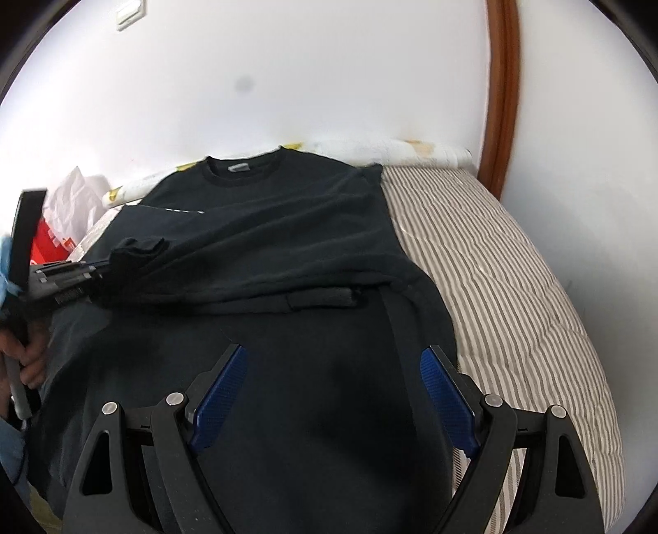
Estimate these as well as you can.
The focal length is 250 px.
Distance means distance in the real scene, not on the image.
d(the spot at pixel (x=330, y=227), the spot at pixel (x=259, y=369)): 165 millimetres.
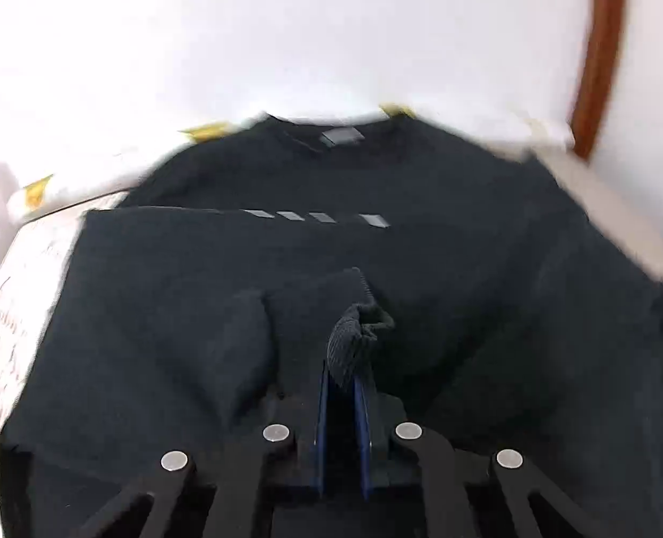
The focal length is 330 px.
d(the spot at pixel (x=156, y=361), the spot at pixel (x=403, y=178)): 263 millimetres.
